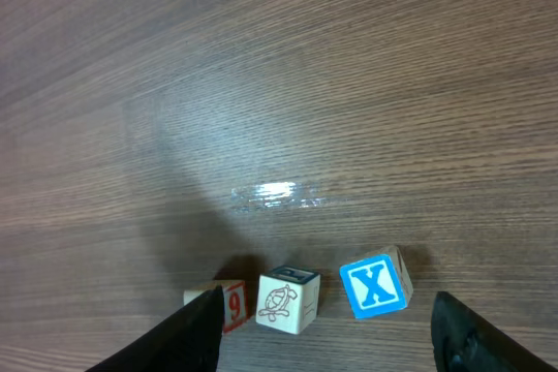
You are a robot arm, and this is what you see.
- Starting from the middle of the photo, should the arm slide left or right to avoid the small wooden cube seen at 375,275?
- Left.
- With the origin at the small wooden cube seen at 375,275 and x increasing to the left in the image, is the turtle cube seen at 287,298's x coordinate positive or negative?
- Positive.
